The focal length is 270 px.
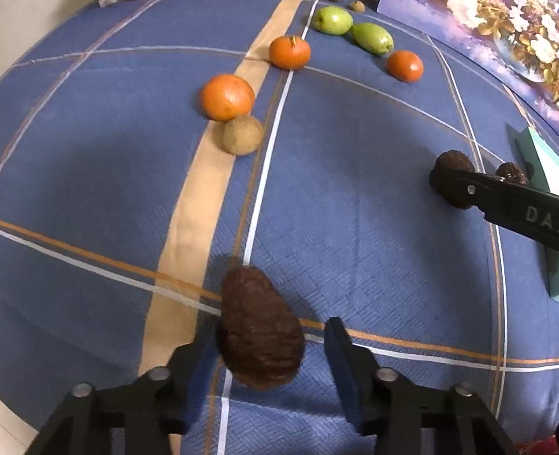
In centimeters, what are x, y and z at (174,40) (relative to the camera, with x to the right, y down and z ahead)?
(-10.7, -20.0, 22.0)

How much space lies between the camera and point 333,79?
21.6 cm

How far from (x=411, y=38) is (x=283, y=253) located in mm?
404

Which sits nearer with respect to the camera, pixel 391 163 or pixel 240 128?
pixel 240 128

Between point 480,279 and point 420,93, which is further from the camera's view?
point 420,93

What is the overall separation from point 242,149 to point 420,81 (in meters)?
0.238

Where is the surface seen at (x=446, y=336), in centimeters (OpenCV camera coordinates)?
(10.6, 6.6, 13.7)

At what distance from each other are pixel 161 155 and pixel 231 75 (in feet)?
0.234

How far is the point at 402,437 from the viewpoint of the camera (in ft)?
0.153

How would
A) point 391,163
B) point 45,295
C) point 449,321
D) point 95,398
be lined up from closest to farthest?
point 95,398 < point 45,295 < point 449,321 < point 391,163

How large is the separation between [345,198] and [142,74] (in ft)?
0.666

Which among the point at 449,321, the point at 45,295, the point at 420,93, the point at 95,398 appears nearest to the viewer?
the point at 95,398

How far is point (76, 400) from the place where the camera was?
52mm

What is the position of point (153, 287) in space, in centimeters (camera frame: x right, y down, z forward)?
(-6.5, 3.0, 12.6)

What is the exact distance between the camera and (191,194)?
0.494 feet

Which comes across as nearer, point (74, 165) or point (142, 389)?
point (142, 389)

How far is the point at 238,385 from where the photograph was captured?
0.110m

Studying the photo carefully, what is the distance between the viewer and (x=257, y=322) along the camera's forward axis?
100 millimetres

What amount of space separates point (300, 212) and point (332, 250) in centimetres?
2.9

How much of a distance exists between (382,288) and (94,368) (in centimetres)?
16.6

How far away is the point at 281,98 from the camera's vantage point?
194 millimetres

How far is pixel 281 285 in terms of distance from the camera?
0.451 feet

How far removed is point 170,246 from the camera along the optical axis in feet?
0.448
